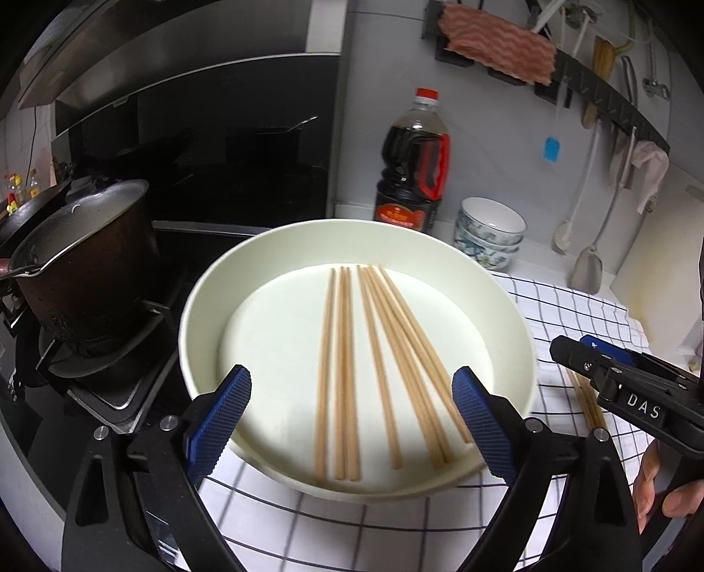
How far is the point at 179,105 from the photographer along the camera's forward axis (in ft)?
0.969

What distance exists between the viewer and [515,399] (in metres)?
0.166

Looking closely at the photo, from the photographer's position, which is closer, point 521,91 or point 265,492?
point 265,492

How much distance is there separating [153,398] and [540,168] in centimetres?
64.9

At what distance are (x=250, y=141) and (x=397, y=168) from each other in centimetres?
22.2

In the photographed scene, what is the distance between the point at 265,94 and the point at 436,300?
364 millimetres

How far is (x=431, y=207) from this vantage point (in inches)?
14.08

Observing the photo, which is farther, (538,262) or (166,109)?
(538,262)

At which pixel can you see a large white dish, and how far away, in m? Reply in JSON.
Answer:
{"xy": [211, 286], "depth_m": 0.213}

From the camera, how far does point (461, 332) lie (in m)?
0.269

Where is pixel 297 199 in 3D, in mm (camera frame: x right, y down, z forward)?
(-84, -147, 394)

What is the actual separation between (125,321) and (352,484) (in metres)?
0.240

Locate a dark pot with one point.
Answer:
(84, 264)

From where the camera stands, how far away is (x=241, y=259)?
0.827 ft

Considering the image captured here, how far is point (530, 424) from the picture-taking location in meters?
0.065

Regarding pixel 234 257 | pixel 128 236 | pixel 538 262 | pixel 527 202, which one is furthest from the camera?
pixel 538 262

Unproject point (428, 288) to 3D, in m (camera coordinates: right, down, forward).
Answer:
(0.093, -0.007, 0.319)

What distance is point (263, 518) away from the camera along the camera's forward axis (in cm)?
12.9

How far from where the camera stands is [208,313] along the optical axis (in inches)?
8.23
